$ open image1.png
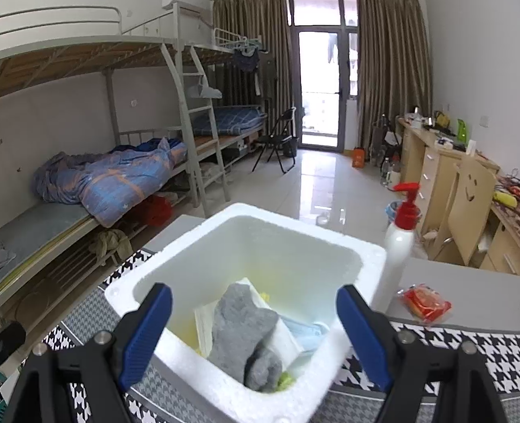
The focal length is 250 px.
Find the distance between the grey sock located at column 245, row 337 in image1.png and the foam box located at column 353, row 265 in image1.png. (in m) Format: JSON {"value_m": 0.1}
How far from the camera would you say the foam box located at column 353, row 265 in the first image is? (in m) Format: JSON {"value_m": 0.2}
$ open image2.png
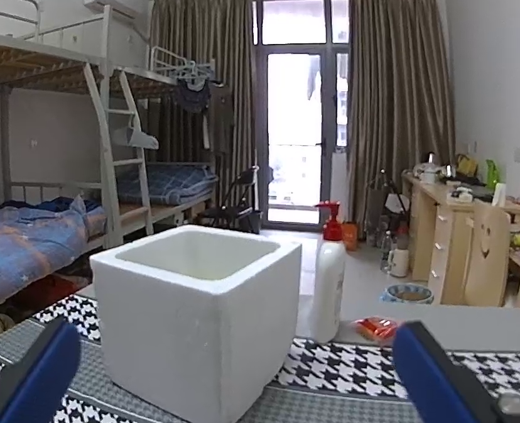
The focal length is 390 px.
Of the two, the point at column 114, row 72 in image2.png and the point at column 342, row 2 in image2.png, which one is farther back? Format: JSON {"value": "point at column 342, row 2 in image2.png"}
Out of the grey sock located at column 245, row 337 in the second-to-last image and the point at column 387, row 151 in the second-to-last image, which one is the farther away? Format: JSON {"value": "point at column 387, row 151 in the second-to-last image"}
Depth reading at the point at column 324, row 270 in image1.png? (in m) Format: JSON {"value_m": 0.2}
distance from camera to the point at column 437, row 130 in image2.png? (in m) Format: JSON {"value_m": 3.6}
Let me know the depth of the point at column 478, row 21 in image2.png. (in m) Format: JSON {"value_m": 2.5}
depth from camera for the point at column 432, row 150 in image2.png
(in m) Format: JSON {"value_m": 3.6}
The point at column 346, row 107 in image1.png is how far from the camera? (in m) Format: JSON {"value_m": 3.3}
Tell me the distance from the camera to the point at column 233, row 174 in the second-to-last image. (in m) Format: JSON {"value_m": 3.0}
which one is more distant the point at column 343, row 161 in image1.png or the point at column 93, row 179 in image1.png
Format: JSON {"value": "point at column 343, row 161 in image1.png"}
